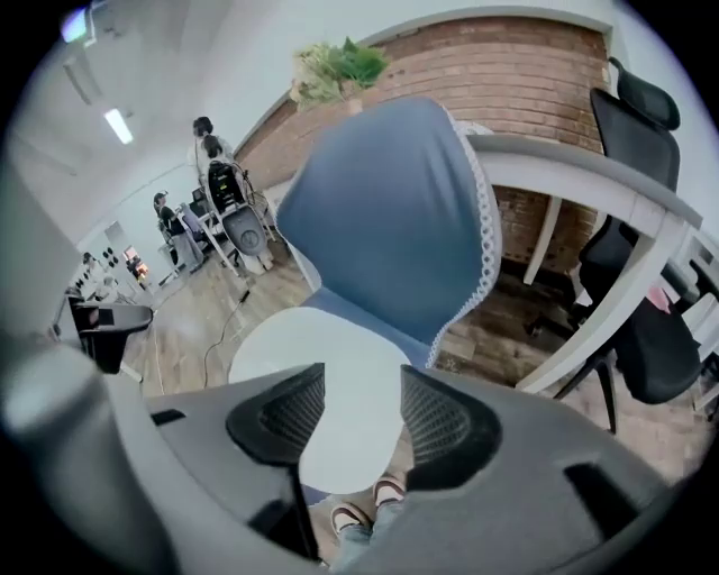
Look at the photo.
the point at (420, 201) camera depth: 18.6cm.
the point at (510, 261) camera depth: 87.4cm.
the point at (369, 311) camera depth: 39.3cm.
